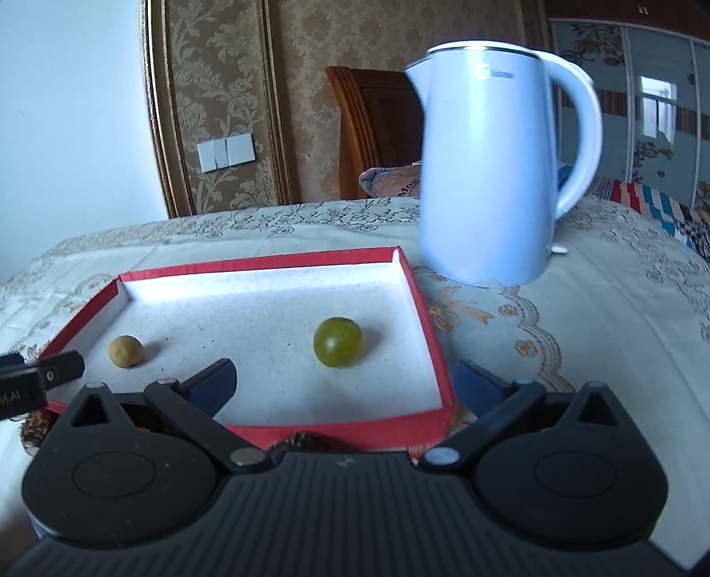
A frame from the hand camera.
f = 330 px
[request] Depth-wise, which is further back, the point at column 187, row 242 or the point at column 199, row 171?
[reply] My answer is the point at column 199, row 171.
[request] Could you tell me how far apart the point at column 187, row 242 and the point at column 479, row 92 really are (cm)?
[reply] 45.8cm
[request] Can you tell me which is farther away, the point at column 374, row 98 or the point at column 537, row 135?
[reply] My answer is the point at column 374, row 98.
[request] How far back from the lens is the point at column 385, row 183 (cm)?
[reply] 106.0cm, roughly.
[request] distance the point at column 537, row 135 and the point at column 374, row 98
(in cm)
[reply] About 104.0cm apart.
[request] The point at column 479, row 92: less than 58cm from camera? Return a boolean.
[reply] true
[request] I need the actual distance from the point at column 199, row 171 to the point at column 385, row 183, not the on-screen one. (in cm)
[reply] Estimated: 59.5cm.
